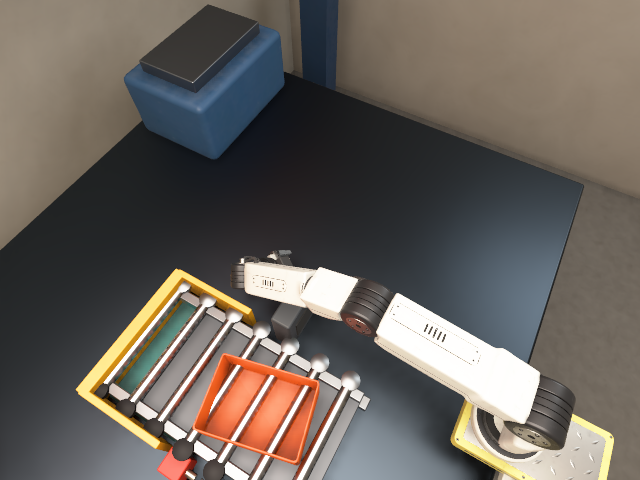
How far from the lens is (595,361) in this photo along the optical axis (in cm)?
187.6

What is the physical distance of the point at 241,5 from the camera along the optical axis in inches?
84.09

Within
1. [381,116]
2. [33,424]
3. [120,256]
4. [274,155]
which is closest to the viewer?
[33,424]

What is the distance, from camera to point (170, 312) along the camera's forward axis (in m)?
1.08

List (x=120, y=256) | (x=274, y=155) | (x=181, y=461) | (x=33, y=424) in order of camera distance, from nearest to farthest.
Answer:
(x=181, y=461), (x=33, y=424), (x=120, y=256), (x=274, y=155)

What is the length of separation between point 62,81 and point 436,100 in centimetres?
191.3

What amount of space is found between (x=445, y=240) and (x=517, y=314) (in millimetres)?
270

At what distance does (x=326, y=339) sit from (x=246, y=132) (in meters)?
0.76

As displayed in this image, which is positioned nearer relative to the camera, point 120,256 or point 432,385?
point 432,385

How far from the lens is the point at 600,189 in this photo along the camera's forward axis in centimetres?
236.6

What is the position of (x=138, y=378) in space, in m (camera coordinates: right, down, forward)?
(-0.433, 0.330, 1.008)

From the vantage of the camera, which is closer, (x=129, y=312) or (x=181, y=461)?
(x=181, y=461)

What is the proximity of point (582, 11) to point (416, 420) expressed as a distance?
1843 mm

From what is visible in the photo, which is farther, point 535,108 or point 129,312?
point 535,108

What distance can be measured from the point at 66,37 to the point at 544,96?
2.13 m

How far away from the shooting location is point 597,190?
2.36 m

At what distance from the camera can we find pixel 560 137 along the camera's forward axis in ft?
7.50

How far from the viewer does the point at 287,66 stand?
2.81 m

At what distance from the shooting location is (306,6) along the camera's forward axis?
2.04 metres

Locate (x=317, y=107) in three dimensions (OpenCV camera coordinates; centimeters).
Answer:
(-0.9, -46.7, 149.2)

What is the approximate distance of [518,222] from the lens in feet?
4.07

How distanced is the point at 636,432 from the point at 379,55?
2216mm

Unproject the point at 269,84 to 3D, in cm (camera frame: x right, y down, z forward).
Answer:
(-17.2, -52.9, 143.8)
